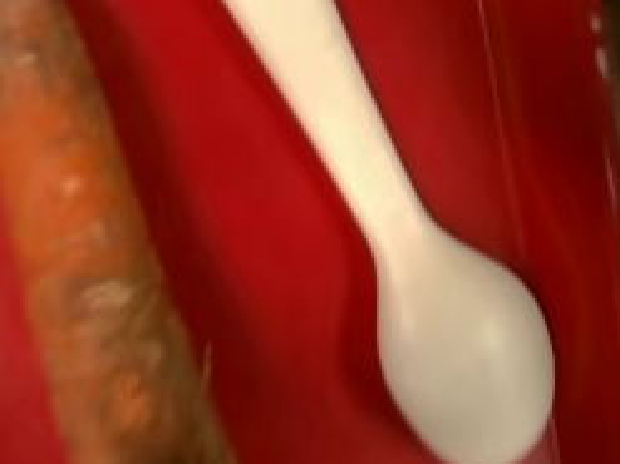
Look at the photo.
Of pixel (490, 332) and pixel (23, 109), the one sitting further away is pixel (490, 332).
The distance from the camera to pixel (124, 3) is 0.141 meters.
The image puts pixel (302, 397) at a depth of 0.159 meters.
The camera sees pixel (207, 129) at a depth of 0.147 meters.
